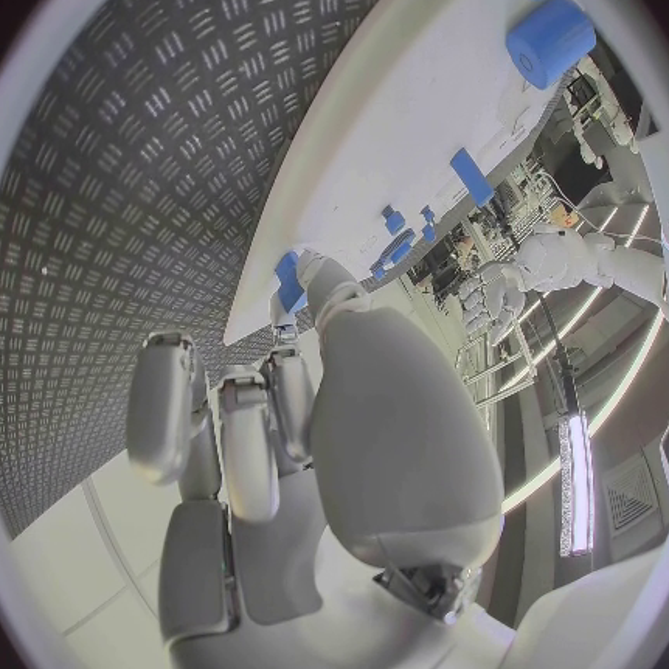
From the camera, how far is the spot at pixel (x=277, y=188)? 86 mm.
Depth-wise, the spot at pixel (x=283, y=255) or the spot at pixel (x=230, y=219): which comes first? The spot at pixel (x=230, y=219).
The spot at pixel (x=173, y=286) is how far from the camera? 89 mm.
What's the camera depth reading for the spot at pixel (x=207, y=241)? 86 mm.
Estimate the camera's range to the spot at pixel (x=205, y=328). 143 mm.
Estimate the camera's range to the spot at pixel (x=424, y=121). 76 mm.
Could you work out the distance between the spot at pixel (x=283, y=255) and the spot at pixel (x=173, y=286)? 65 mm.
